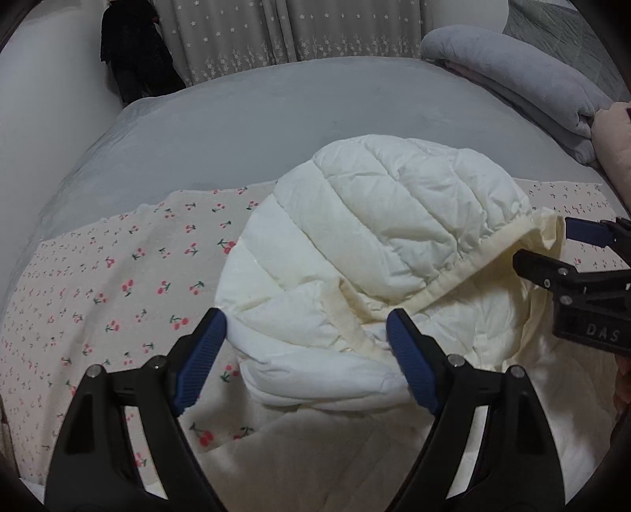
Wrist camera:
From the lens, the surface at (248, 360) is about four inches away.
In this image, the depth of the surface at (238, 423) is roughly five inches.
The estimated depth of the surface at (469, 219) from the camera is four inches.
The estimated depth of the surface at (232, 417) from the camera is five inches.
The surface at (407, 256) sits five inches from the camera.
Relative to the camera, the surface at (398, 297) sits at a depth of five inches.
